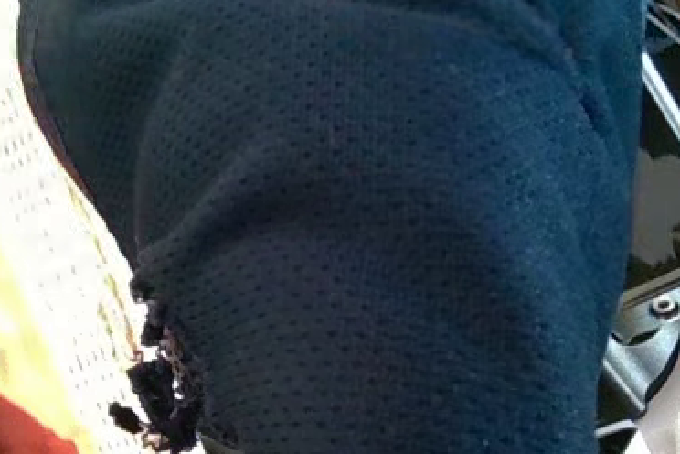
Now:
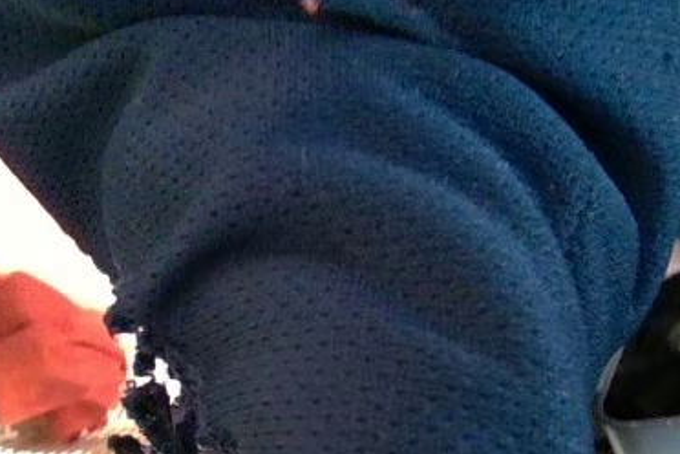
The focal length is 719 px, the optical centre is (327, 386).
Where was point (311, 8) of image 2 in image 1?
moved
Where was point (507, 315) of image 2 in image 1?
on the gripper
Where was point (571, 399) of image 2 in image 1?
on the gripper
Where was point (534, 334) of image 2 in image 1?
on the gripper
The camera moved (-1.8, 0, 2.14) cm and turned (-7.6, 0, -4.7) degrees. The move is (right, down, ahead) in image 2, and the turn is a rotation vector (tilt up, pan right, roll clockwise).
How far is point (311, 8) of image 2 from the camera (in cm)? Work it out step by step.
Same point in image 1: it moved, so can't triangulate
Estimated depth ≈ 6.5 cm
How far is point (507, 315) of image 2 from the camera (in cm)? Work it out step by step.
Same point in image 1: it moves with the camera, so can't triangulate
Estimated depth ≈ 6.1 cm
